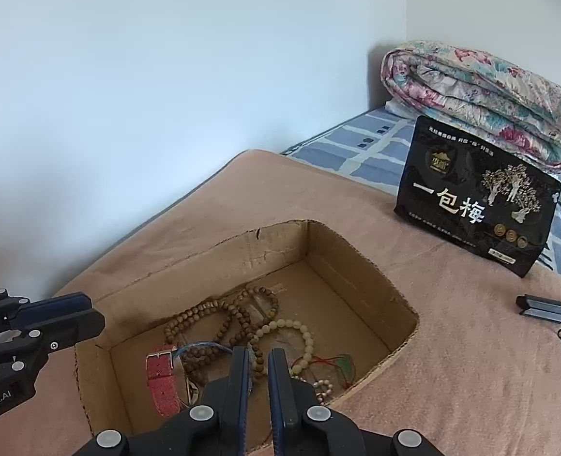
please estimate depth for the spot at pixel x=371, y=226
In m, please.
0.408 meters
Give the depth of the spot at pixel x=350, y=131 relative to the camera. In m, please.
0.792 meters
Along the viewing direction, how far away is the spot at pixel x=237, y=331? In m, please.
0.269 meters
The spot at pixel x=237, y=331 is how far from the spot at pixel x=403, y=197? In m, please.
0.292 meters
